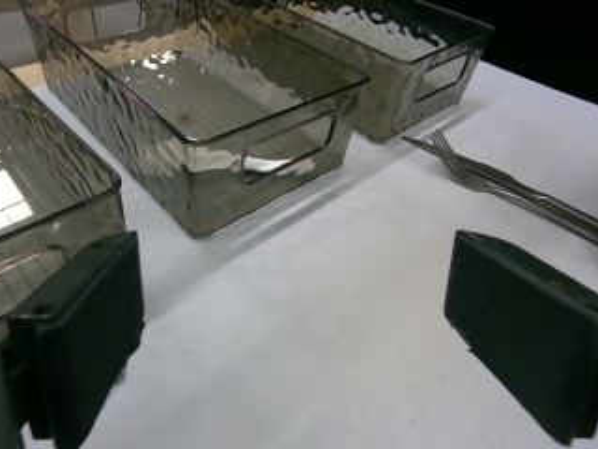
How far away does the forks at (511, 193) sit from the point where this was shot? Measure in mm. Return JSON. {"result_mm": 340}
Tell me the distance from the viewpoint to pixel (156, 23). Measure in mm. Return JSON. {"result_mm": 416}
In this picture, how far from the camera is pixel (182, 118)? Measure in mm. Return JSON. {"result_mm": 357}
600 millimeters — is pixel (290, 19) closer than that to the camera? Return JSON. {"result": true}
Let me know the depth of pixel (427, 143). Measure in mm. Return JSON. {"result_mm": 387}
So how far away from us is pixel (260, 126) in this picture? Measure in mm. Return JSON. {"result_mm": 231}
